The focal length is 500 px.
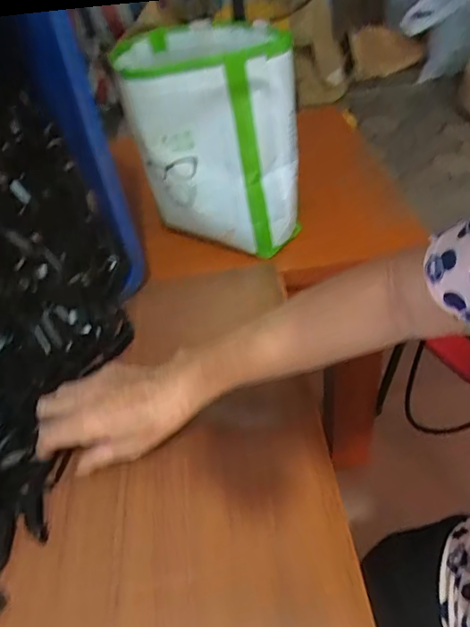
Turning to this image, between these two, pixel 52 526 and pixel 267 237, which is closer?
pixel 52 526

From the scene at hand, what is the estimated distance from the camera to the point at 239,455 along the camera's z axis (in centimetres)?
45.4

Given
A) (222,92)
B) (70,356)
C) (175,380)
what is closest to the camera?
(175,380)

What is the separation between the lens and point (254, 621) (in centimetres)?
36.4

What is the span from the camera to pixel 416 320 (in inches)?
16.71

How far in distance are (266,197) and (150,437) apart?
355mm

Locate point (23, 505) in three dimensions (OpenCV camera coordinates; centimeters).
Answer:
(-18.6, 17.0, 44.3)

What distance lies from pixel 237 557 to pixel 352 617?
0.309 feet

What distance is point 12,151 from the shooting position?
2.078 ft

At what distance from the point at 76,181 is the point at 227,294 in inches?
9.30

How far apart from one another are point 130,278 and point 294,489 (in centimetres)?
32.5

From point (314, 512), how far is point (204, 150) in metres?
0.44

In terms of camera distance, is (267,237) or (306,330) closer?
(306,330)

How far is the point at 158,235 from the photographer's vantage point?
0.77 m

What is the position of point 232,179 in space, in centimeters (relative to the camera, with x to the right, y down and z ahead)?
(-0.3, -17.3, 64.8)

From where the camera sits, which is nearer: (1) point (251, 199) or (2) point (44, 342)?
(2) point (44, 342)

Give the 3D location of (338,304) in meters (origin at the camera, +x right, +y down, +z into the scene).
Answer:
(0.088, -0.008, 0.429)

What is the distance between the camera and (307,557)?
1.285ft

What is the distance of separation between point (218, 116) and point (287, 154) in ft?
0.32

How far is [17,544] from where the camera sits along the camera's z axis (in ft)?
1.37

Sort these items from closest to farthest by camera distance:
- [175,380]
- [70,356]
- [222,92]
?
[175,380], [70,356], [222,92]

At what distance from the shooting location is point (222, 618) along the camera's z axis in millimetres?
366

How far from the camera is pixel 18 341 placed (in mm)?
592
